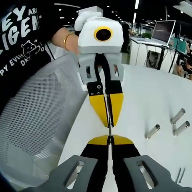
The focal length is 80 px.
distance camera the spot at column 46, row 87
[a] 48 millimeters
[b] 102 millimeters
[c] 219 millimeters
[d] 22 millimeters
c
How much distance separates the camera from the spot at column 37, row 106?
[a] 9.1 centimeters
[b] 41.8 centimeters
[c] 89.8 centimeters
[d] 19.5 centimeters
d
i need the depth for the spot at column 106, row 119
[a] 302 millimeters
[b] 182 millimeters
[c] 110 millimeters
c
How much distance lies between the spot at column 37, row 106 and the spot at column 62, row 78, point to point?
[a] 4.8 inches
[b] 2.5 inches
a
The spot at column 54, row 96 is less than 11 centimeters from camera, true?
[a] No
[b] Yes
a
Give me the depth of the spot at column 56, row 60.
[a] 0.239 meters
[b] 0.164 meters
a
